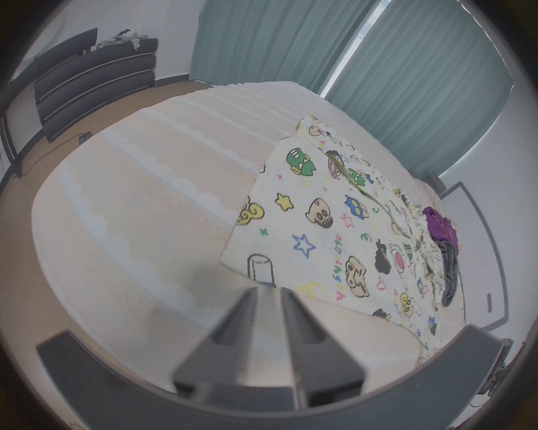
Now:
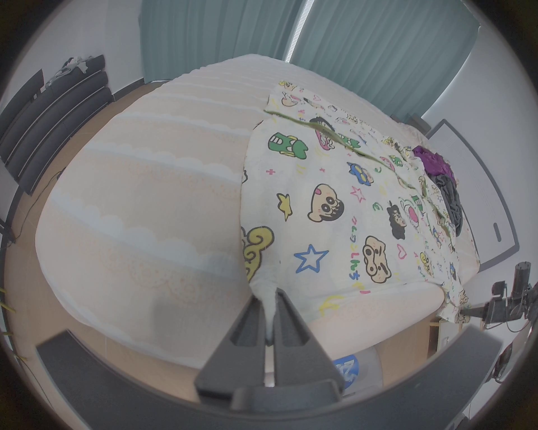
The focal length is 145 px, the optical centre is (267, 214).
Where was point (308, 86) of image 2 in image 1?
[334, 125]
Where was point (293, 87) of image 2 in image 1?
[320, 122]
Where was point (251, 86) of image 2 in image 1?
[278, 110]
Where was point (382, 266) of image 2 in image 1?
moved
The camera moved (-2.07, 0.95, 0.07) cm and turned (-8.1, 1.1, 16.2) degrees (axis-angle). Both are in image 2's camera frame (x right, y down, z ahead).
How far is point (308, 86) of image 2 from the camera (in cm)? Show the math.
Match in image 1: (334, 125)
Lens distortion: too large to triangulate
Depth by eye ≈ 44.7 cm
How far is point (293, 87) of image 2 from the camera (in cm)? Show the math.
Match in image 1: (320, 122)
Lens distortion: too large to triangulate
Depth by eye ≈ 34.3 cm
